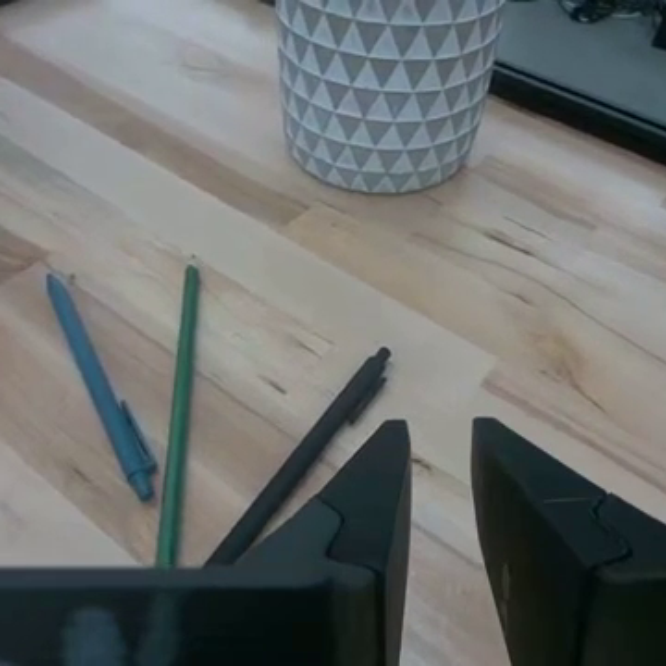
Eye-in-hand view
Prompt: If one sentence says the blue pen located at <100, 387> is not left of centre and another says the blue pen located at <100, 387> is not right of centre, which sentence is wrong, the second or the first?
Response: the first

Prompt: From the camera's view, which side of the gripper is the blue pen located at <100, 387> not on, right or left?
Response: right

Prompt: Which side of the black pen located at <308, 461> is its near side to the gripper, left or right, as the camera sees it?
Response: right

